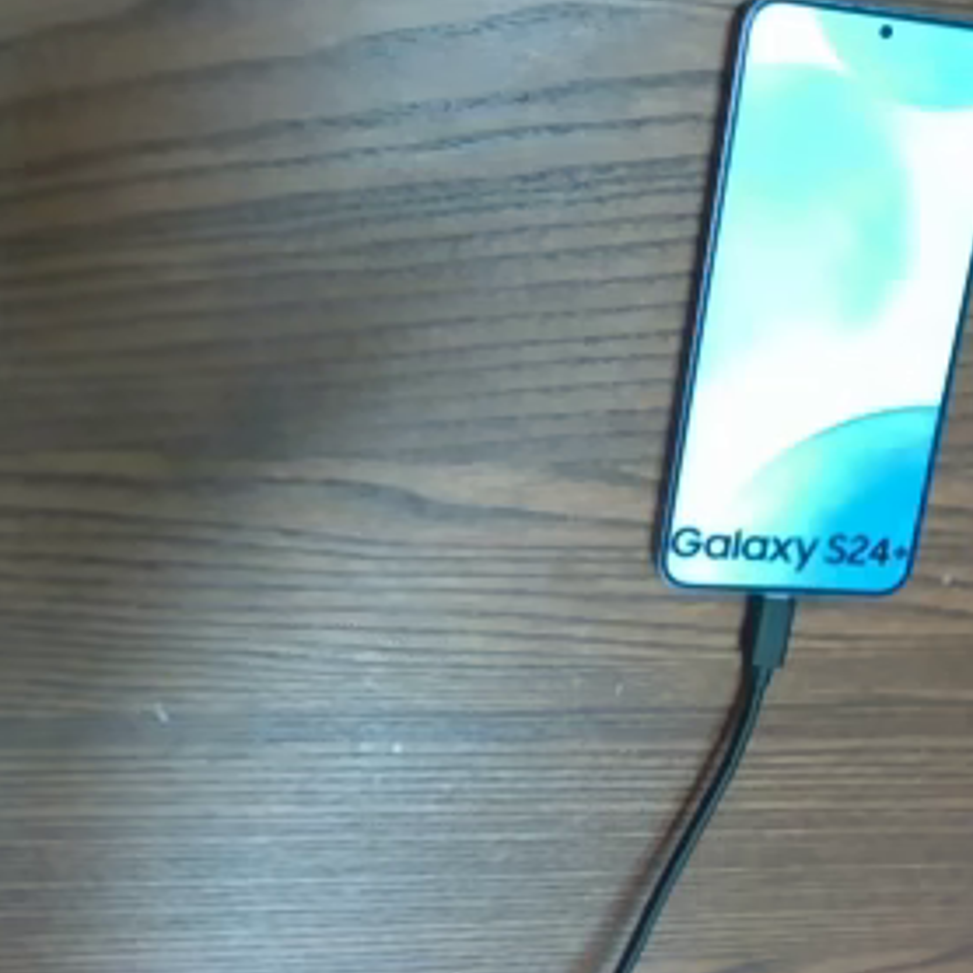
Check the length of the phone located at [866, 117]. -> Around 15.7 centimeters long.
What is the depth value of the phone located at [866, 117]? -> Looks like 29.0 centimeters.
